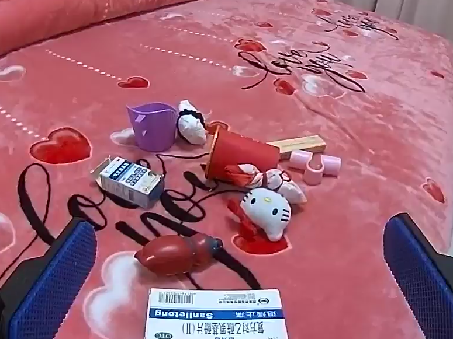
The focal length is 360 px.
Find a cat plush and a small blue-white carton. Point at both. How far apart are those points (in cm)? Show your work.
Cat plush: at (267, 213), depth ~ 36.7 cm
Small blue-white carton: at (130, 181), depth ~ 38.8 cm
Difference in the image plane ~ 15.4 cm
Depth difference = 38.8 - 36.7 = 2.1 cm
Distance = sqrt(difference in the image plane**2 + depth difference**2) = sqrt(15.4**2 + 2.1**2) = 15.5 cm
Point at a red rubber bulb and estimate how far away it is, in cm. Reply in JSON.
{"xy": [176, 254], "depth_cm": 30.8}
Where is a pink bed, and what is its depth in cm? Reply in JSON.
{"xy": [358, 309], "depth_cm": 29.7}
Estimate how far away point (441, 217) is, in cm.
44.7
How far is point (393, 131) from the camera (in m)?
0.601
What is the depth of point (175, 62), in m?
0.773
